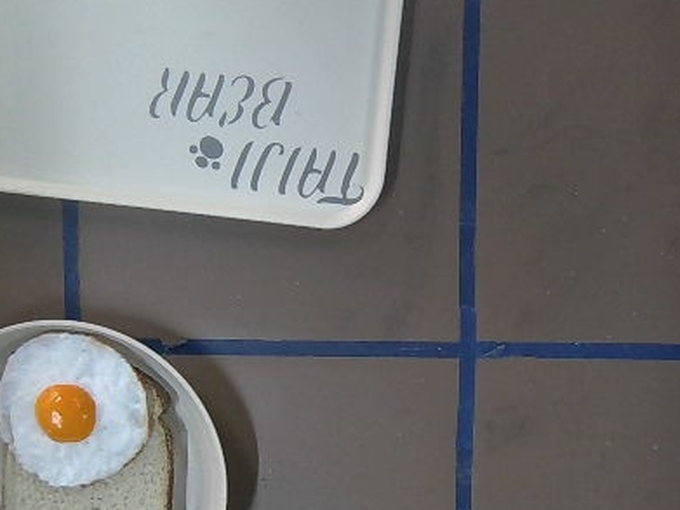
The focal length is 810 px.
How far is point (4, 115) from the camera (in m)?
0.488
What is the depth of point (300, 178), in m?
0.487
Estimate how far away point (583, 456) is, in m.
0.503
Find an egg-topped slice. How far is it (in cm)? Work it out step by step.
Position in the image: (73, 415)
Edges: (72, 335), (72, 484)
Span in the image = 484 - 335 = 149 px
Physical span ~ 9.0 cm
Depth = focal length * physical span / span in the image = 810 * 9.0 / 149 = 48.9 cm
